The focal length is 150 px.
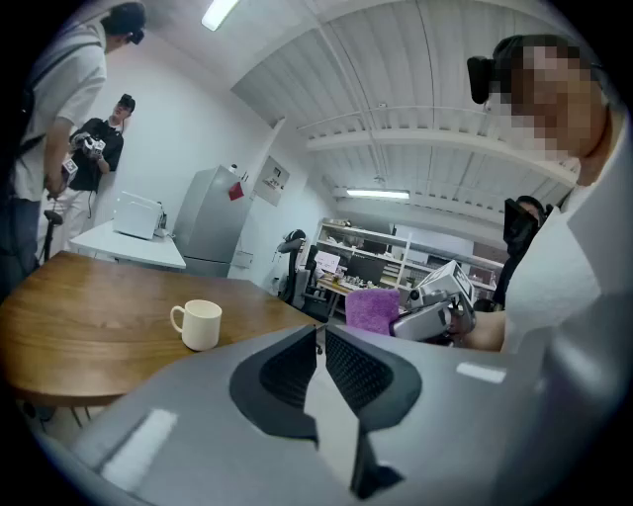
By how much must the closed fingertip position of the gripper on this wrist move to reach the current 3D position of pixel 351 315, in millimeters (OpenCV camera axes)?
(25, 13, 37)

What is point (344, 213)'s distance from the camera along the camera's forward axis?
4.160 m

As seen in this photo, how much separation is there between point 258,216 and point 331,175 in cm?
215.6

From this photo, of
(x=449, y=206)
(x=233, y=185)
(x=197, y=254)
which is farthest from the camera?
(x=449, y=206)

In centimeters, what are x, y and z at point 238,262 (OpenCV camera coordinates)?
(-116.0, 14.7, 197.4)

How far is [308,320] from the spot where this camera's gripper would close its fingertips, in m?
0.621

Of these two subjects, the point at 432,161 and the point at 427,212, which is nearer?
the point at 432,161

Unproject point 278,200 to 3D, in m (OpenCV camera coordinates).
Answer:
(-0.674, -0.843, 2.291)

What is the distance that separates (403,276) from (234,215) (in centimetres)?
297.0

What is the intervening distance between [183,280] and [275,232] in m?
1.979

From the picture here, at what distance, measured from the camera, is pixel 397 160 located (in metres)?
2.154

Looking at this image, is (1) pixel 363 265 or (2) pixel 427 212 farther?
(2) pixel 427 212

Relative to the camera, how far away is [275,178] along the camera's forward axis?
83.73 inches

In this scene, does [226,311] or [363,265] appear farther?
[363,265]

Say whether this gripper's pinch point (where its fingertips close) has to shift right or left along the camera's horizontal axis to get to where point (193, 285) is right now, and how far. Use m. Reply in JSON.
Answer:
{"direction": "left", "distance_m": 0.573}

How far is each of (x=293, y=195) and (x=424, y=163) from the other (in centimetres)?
231.5

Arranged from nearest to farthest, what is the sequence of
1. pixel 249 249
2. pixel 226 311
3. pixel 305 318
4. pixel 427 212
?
pixel 226 311 < pixel 305 318 < pixel 249 249 < pixel 427 212

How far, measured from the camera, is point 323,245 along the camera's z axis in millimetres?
3741

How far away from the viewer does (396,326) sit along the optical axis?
133 mm

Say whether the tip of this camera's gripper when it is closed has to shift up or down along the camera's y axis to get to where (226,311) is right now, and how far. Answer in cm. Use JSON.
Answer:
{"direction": "down", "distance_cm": 16.7}

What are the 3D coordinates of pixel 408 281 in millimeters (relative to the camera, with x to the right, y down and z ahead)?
(1718, 564, 2623)

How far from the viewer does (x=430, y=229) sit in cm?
321.0

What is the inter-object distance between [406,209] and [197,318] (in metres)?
4.009

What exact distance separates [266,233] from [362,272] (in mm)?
1763

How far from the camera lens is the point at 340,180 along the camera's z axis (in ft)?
11.204

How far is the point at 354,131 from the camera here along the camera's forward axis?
1.865m

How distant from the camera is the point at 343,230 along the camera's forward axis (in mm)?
3483
